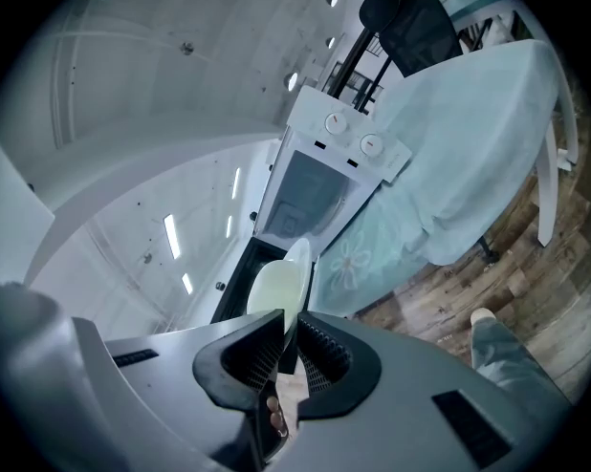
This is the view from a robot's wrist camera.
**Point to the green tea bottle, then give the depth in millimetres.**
not in the image

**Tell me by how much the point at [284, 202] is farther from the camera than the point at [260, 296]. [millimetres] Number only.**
260

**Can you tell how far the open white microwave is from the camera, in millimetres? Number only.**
354

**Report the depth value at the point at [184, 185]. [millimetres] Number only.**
2886

